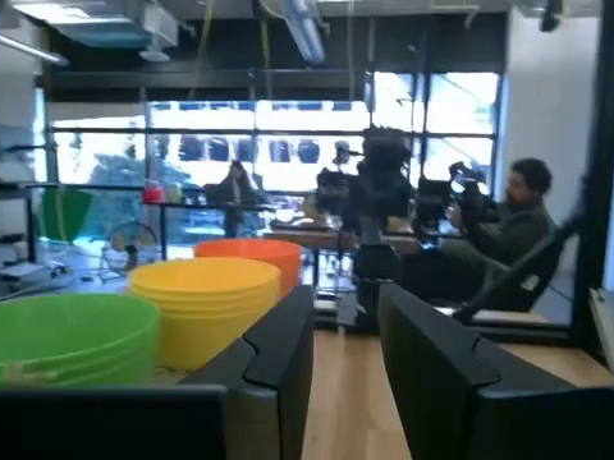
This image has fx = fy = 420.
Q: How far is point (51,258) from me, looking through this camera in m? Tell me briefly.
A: Its depth is about 4.39 m.
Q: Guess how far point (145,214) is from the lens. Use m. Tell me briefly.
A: Roughly 4.48 m.
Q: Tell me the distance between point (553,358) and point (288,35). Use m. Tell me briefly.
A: Roughly 4.16 m.
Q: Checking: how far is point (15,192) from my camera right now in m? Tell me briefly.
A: Its depth is about 4.22 m.
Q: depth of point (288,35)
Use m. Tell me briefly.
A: Looks like 4.16 m.
